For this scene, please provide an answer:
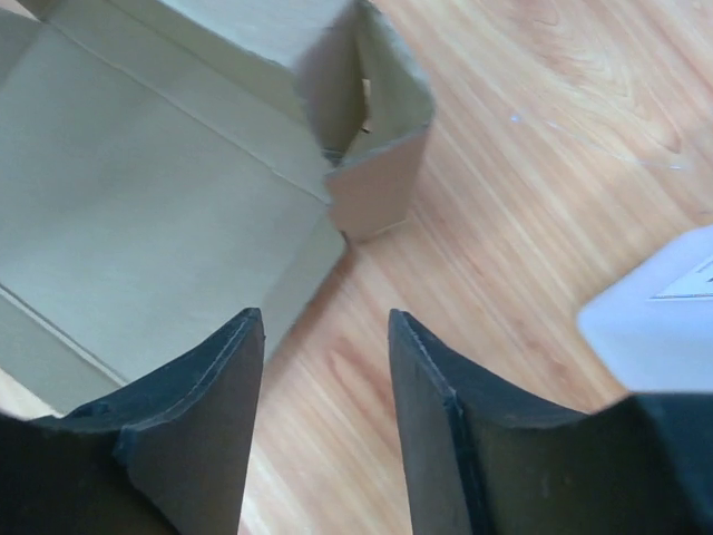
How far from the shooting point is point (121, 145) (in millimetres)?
247

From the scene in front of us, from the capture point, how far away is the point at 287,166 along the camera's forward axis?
9.64 inches

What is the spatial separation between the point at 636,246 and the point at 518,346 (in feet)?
0.247

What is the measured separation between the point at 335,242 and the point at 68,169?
15.0 cm

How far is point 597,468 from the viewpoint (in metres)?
0.042

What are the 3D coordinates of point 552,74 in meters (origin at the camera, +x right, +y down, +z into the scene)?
(0.099, -0.098, 0.246)

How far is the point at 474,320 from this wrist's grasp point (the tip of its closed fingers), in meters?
0.115

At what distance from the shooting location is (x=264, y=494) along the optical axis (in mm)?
233

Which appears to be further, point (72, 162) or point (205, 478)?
point (72, 162)

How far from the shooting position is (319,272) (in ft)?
0.789

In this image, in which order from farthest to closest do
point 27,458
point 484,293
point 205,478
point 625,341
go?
point 484,293
point 625,341
point 205,478
point 27,458

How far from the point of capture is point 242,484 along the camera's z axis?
4.50 inches

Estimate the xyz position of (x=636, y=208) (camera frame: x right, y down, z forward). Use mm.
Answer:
(137, -29, 241)

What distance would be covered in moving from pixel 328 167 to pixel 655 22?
18.1cm

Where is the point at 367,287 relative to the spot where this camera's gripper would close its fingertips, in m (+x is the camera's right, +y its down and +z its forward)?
(0.020, -0.007, 0.091)

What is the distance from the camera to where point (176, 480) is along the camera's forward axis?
0.067m

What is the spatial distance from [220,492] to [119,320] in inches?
6.98

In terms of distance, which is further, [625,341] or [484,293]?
[484,293]

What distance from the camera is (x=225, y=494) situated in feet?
0.315

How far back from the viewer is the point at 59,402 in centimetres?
23.7

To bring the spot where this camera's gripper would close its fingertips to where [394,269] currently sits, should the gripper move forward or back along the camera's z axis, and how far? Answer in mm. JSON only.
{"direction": "forward", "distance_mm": 92}

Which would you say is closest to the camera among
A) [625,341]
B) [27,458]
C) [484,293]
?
[27,458]

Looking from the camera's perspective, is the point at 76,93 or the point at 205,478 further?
the point at 76,93

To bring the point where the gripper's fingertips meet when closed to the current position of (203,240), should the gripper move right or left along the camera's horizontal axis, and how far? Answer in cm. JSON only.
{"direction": "left", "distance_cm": 6.4}

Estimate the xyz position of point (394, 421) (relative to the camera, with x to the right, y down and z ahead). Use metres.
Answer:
(0.018, 0.075, 0.235)

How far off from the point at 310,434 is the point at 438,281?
0.323 feet

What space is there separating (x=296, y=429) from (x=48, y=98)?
0.222 meters
